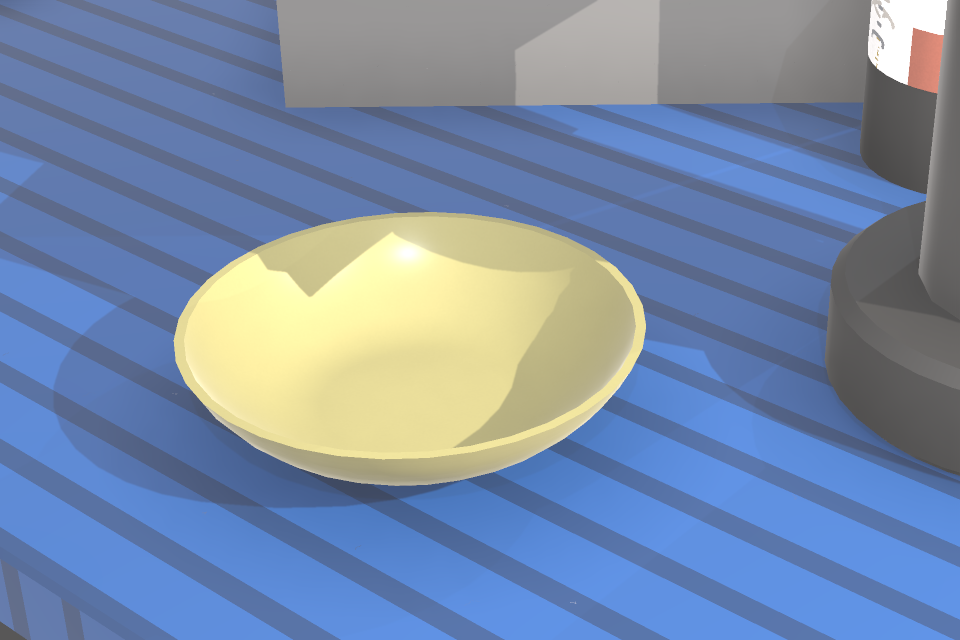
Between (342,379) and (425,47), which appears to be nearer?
(342,379)

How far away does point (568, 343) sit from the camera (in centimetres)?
58.9

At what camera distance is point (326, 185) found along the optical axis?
0.711 meters

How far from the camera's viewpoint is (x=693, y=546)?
521 millimetres

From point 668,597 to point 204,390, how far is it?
0.144 metres

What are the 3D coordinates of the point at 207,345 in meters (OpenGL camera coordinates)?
(-0.082, -0.008, -0.572)

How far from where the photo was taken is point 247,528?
533mm

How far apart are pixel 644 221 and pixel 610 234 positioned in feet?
0.051

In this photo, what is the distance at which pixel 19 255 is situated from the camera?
26.43 inches

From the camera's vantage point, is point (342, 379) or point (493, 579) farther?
point (342, 379)

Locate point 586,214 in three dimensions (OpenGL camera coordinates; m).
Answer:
(0.038, 0.038, -0.686)

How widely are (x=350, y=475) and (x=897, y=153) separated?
276mm

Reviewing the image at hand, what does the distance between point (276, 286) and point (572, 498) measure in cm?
12.6

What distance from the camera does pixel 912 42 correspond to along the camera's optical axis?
0.670 meters

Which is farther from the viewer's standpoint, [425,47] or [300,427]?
[425,47]

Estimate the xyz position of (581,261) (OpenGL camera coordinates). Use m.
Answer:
(0.032, 0.018, -0.597)

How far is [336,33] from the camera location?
0.754 m

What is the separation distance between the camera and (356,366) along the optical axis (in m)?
0.596

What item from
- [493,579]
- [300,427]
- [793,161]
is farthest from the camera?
[793,161]

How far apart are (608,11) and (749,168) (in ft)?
0.285

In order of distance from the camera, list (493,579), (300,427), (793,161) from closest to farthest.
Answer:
(493,579)
(300,427)
(793,161)

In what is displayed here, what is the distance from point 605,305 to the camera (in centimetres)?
58.3

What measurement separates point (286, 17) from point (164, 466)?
25.1 centimetres
